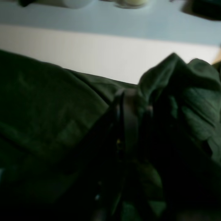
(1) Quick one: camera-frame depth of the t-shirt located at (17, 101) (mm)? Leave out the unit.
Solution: 323
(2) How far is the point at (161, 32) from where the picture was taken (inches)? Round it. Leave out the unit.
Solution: 12
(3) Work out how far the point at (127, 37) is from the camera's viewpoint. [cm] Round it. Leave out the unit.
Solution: 32
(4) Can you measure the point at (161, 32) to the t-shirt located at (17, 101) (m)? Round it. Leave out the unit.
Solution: 0.29
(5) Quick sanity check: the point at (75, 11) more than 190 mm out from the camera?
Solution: Yep
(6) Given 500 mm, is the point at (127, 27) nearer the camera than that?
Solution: Yep
